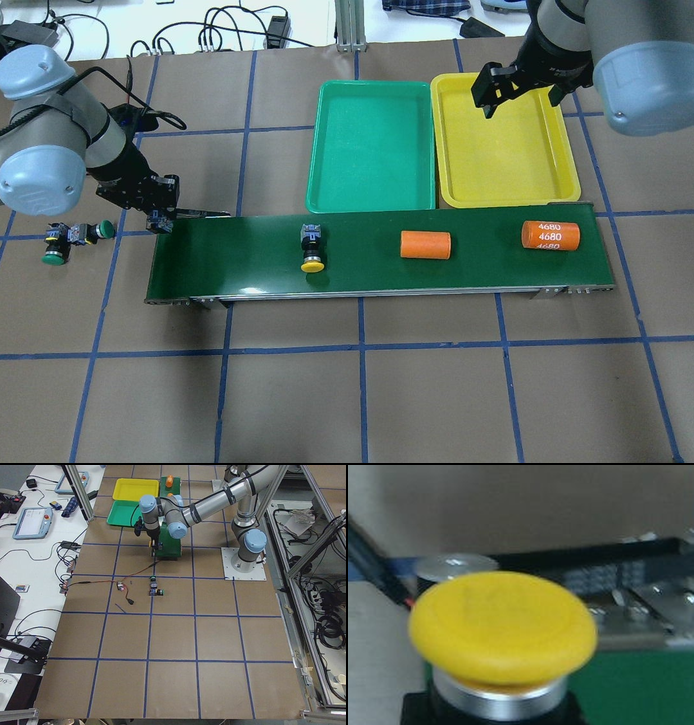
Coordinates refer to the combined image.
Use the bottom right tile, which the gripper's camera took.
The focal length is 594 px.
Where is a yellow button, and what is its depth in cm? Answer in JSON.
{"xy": [502, 629], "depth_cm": 13.4}
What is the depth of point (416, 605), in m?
0.144
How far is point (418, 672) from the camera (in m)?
0.271
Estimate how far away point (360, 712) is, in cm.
27.3
